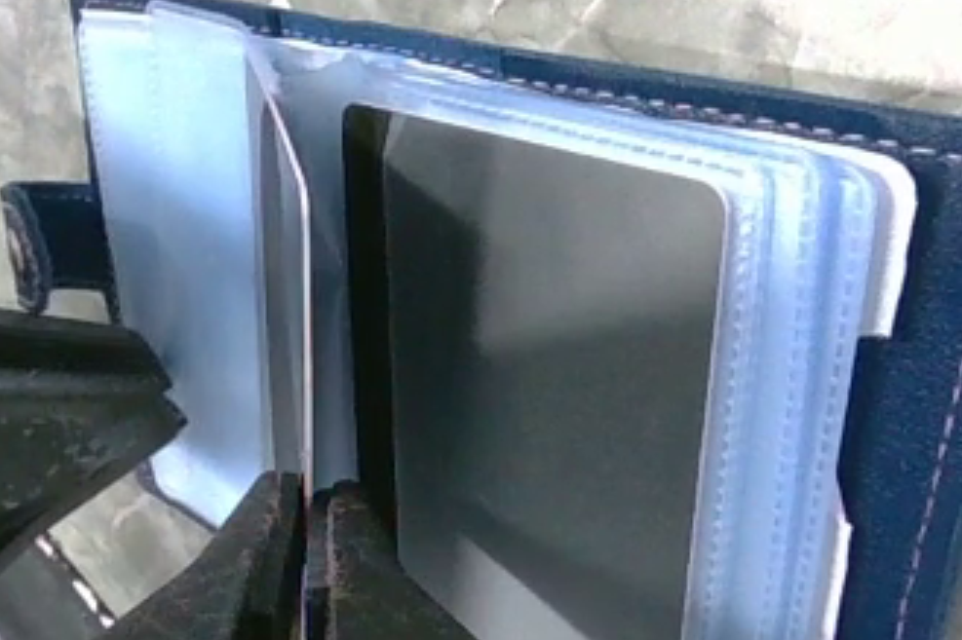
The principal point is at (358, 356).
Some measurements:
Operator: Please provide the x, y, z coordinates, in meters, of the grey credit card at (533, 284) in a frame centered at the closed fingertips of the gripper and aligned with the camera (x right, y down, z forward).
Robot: 0.023, -0.025, -0.019
